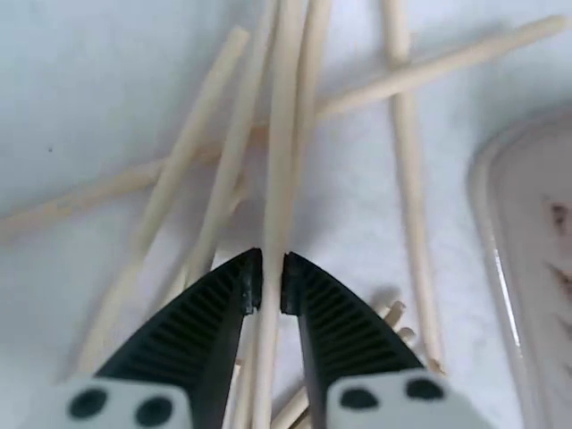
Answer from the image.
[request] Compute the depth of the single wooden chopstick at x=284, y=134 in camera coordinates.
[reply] The single wooden chopstick at x=284, y=134 has a depth from the camera of 11.7 centimetres.
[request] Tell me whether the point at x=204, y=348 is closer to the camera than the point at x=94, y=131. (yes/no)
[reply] yes
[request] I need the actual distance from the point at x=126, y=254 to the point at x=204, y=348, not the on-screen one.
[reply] The estimated distance from the point at x=204, y=348 to the point at x=126, y=254 is 5.1 centimetres.
